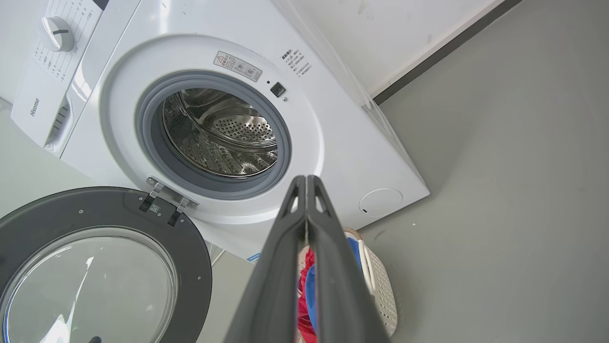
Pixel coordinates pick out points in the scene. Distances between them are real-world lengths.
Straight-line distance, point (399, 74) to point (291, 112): 28.0 inches.
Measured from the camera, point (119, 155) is 21.4 inches away.
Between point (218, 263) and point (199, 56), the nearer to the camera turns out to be point (199, 56).
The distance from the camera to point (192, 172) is 24.9 inches.
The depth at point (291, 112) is 18.7 inches.
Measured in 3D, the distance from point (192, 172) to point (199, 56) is 12.8 inches.
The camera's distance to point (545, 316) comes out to 14.0 inches.
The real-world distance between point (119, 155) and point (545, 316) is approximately 35.1 inches.
